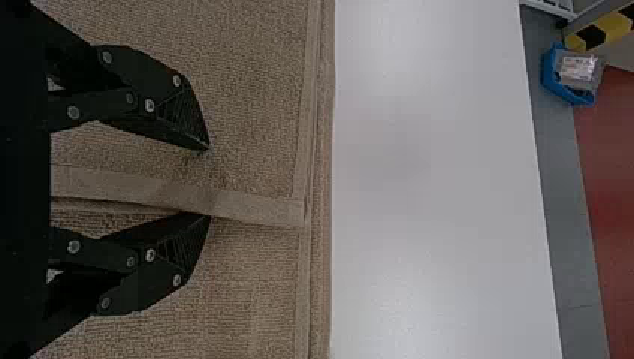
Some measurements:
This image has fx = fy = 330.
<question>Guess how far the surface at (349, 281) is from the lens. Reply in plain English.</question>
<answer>Relative to the camera, the surface at (349, 281) sits at a depth of 9.3 inches.</answer>
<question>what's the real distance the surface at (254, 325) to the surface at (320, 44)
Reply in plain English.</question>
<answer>The segment joining the surface at (254, 325) and the surface at (320, 44) has a length of 8.1 inches.</answer>
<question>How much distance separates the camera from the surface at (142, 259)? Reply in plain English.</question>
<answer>The surface at (142, 259) has a depth from the camera of 5.4 inches.</answer>
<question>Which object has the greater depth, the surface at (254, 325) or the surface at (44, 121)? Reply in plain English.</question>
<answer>Of the surface at (254, 325) and the surface at (44, 121), the more distant from the viewpoint is the surface at (254, 325).</answer>
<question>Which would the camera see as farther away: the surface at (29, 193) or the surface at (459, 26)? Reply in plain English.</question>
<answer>In this photo, of the surface at (29, 193) and the surface at (459, 26), the more distant one is the surface at (459, 26).</answer>
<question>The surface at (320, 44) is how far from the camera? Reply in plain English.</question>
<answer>The depth of the surface at (320, 44) is 9.8 inches.</answer>
